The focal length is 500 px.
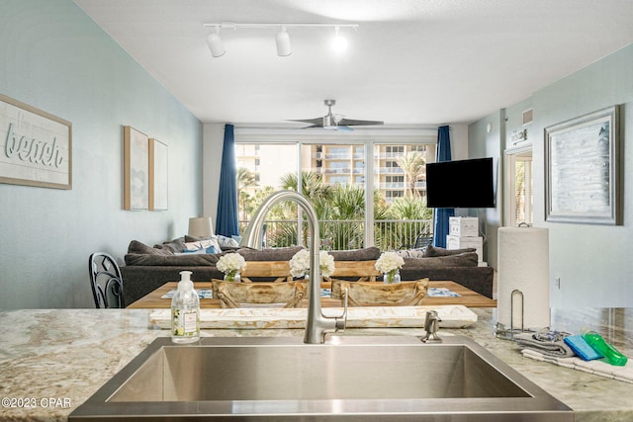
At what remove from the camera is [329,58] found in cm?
460

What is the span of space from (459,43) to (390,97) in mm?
2078

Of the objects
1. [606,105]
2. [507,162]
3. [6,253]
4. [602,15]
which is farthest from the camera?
[507,162]

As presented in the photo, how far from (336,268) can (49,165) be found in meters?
1.88

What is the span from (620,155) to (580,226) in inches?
37.1

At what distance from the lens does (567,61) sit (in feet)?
15.7

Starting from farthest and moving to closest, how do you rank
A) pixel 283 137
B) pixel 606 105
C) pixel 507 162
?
pixel 283 137 > pixel 507 162 > pixel 606 105

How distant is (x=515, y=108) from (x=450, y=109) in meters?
0.87

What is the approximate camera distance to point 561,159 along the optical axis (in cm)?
537

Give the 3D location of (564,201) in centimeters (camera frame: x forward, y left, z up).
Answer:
(530, -265, 11)

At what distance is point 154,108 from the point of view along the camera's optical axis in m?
5.36

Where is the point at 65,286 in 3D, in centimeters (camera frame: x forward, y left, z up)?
(326, 165, -49)

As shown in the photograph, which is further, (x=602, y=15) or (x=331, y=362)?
(x=602, y=15)

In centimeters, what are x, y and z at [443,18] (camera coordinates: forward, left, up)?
(363, -93, 141)

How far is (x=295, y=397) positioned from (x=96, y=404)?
502mm

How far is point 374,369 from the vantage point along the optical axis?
1236 mm

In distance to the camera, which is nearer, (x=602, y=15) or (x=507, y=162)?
(x=602, y=15)

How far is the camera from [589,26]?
3811 millimetres

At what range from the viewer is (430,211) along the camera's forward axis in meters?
8.81

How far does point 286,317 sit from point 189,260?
2.21 metres

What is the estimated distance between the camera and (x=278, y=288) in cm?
206

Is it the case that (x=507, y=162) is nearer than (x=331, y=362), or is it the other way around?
(x=331, y=362)

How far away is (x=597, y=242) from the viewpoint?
4758mm
